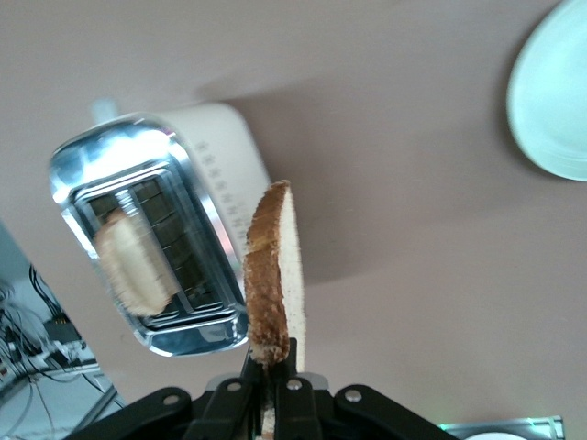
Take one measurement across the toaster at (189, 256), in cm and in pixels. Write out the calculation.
Real size ≈ 24.4 cm
Opposite edges: (130, 115), (229, 349)
Size in pixels = √((229 - 130)² + (349 - 115)²) = 254 px
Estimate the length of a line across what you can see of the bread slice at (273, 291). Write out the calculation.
Real size ≈ 7.5 cm
Opposite edges: (268, 190), (278, 361)
Size in pixels = √((278 - 268)² + (361 - 190)²) = 171 px
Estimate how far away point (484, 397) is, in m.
0.558
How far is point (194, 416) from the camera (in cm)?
10.8
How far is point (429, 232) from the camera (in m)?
0.471
